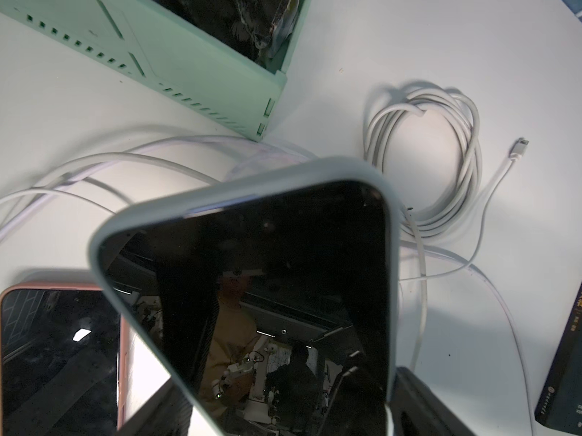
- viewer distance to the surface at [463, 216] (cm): 25.5
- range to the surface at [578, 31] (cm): 28.3
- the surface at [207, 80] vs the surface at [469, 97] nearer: surface at [207, 80]
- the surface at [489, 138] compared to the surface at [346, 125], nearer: surface at [346, 125]
